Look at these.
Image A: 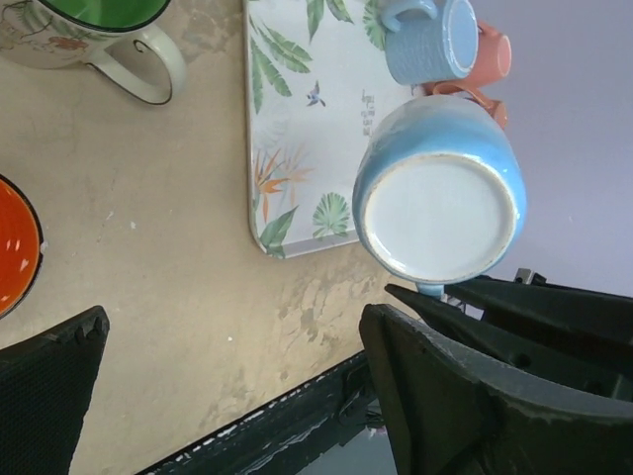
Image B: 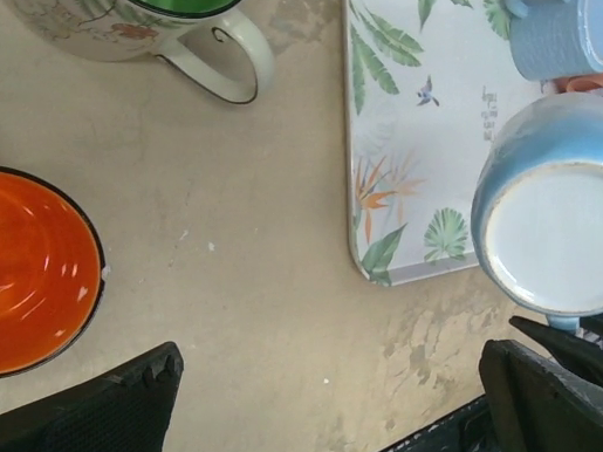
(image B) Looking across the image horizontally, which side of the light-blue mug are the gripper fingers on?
Left.
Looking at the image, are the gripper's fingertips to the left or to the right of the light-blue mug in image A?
Left.
